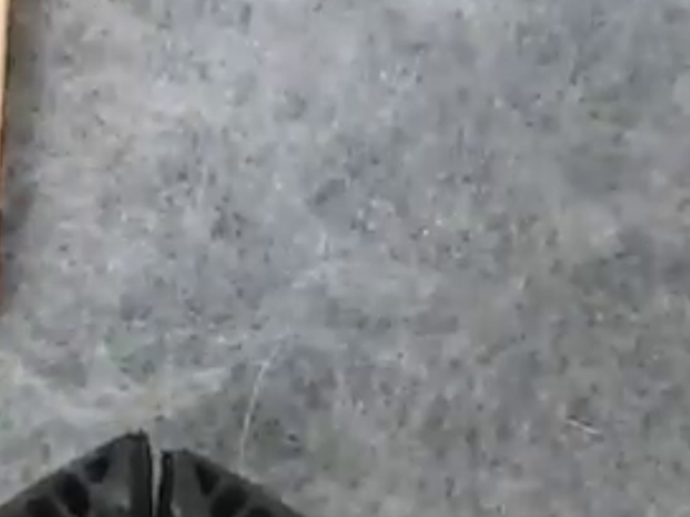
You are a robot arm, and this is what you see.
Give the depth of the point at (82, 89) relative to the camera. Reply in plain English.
Around 5.6 inches.
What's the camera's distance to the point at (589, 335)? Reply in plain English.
6.2 inches or so.
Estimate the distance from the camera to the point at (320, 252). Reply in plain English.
Around 5.9 inches.
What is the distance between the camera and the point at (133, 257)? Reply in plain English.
Estimated at 5.6 inches.
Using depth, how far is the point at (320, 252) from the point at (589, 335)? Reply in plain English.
Roughly 1.5 inches in a straight line.
